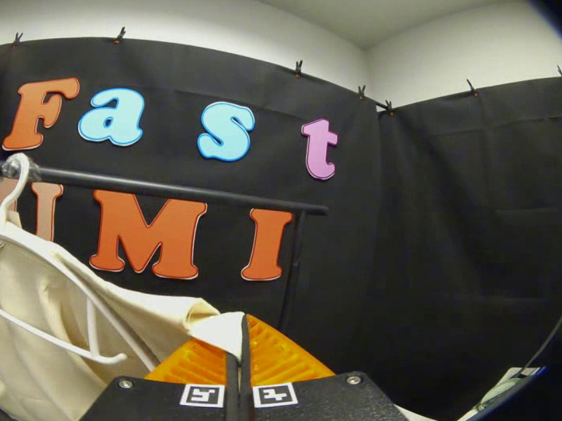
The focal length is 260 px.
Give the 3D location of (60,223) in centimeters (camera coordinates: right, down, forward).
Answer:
(-71.1, 6.3, 58.9)

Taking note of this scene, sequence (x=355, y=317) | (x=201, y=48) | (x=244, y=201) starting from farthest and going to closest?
(x=355, y=317) > (x=201, y=48) > (x=244, y=201)

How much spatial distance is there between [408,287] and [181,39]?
5.386 ft

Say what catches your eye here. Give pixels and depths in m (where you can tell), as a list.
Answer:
- cream garment (26,304)
- black rail (106,181): 0.230 m

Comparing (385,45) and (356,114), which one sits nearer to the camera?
(356,114)

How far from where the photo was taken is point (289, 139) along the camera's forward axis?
97.1 centimetres

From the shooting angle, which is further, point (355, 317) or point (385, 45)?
point (385, 45)

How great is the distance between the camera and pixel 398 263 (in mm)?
1072

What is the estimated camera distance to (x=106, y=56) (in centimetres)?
62.8

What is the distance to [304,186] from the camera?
1009 mm

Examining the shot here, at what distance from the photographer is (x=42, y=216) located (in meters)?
0.555

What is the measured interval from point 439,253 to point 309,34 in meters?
1.556

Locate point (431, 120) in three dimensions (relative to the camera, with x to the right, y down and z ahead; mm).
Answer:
(775, -480, 1021)

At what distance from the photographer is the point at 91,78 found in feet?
2.011

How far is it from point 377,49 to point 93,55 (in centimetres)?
205.3

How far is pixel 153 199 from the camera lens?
0.740m

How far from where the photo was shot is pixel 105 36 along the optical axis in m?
0.613

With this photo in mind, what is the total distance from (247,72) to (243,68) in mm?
28
